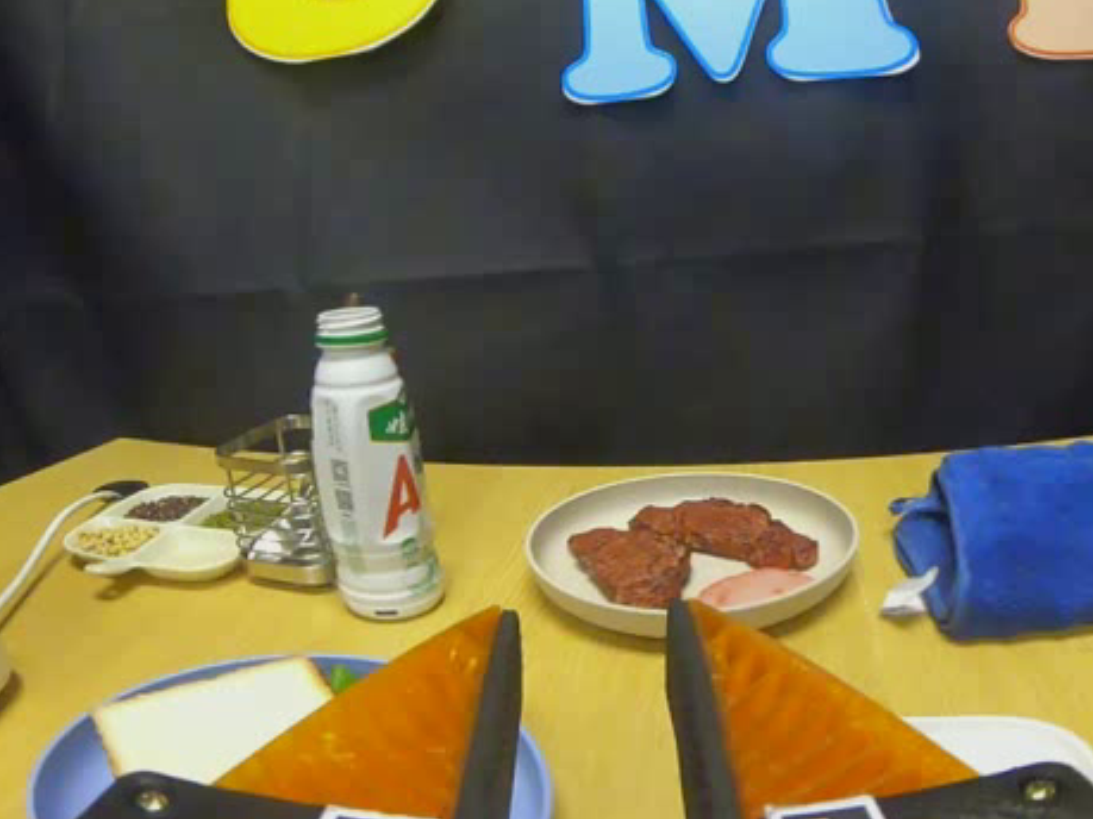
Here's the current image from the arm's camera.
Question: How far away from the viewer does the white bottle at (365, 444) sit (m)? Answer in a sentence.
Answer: The z-distance from the camera to the white bottle at (365, 444) is 0.396 m.

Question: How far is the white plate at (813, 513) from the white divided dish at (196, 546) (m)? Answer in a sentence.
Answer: Going straight from the white plate at (813, 513) to the white divided dish at (196, 546) covers 0.426 m.

